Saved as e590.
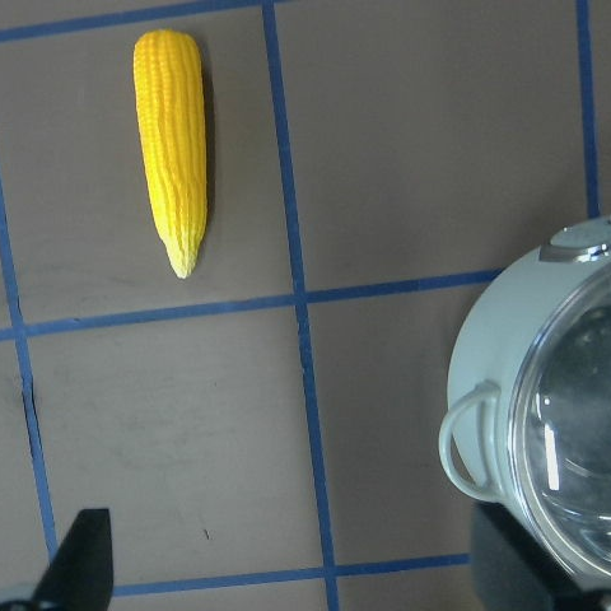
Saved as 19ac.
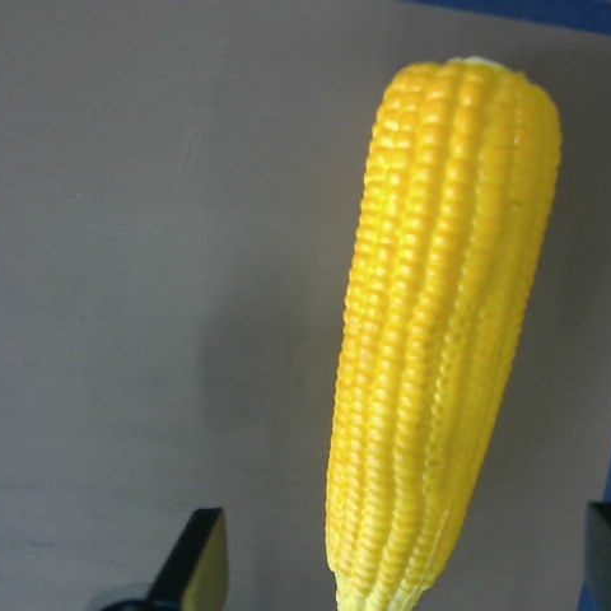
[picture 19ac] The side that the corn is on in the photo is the right.
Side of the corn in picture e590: left.
